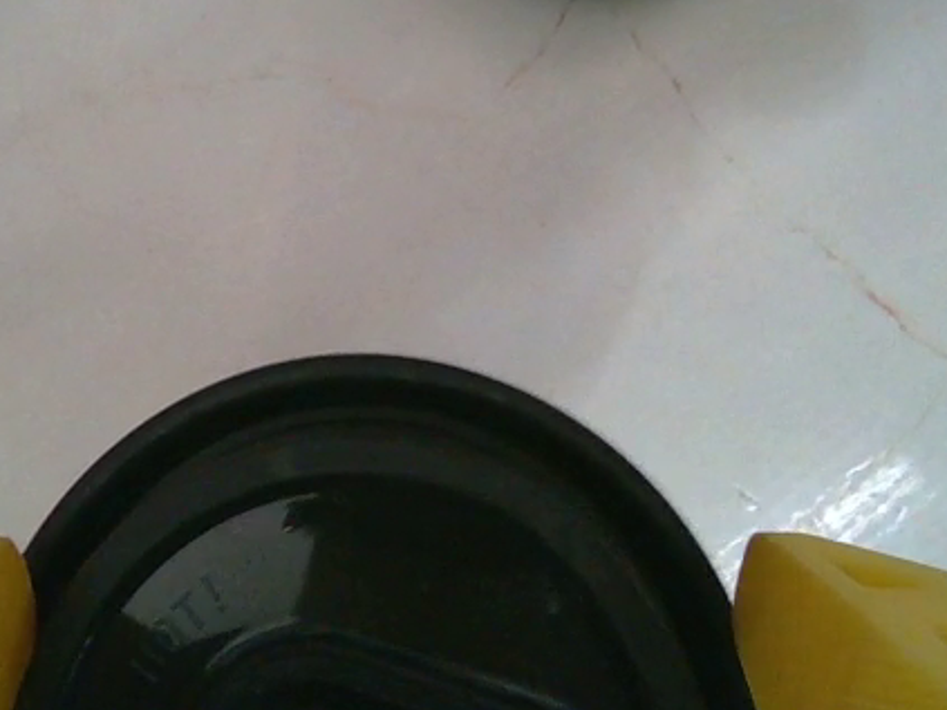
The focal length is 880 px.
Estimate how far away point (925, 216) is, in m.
0.22
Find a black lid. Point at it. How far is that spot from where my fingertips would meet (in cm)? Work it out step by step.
Where the fingertips would meet: at (383, 581), depth ≈ 9.4 cm
Black lid: at (350, 574), depth ≈ 9.1 cm
Forward = object depth - fingertip depth = 9.1 - 9.4 = -0.3 cm
Right of the fingertips ≈ -0.3 cm
Down from the fingertips ≈ -0.2 cm
Straight-line distance = sqrt(forward^2 + right^2 + down^2) = sqrt((-0.3)^2 + (-0.3)^2 + (-0.2)^2) = 0.5 cm
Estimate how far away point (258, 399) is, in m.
0.10
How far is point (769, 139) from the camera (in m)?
0.22
